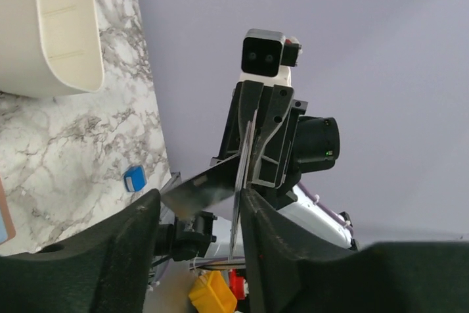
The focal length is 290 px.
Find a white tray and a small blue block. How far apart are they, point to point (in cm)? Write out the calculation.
White tray: at (35, 40), depth ≈ 25.0 cm
Small blue block: at (134, 176), depth ≈ 54.8 cm
Gap across the image ≈ 13.9 cm
Depth gap = 54.8 − 25.0 = 29.8 cm
Total distance = √(gap across the image² + depth gap²) = √(13.9² + 29.8²) = 32.9 cm
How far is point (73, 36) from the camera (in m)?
0.351
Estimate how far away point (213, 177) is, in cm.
22.8
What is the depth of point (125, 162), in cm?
55.5
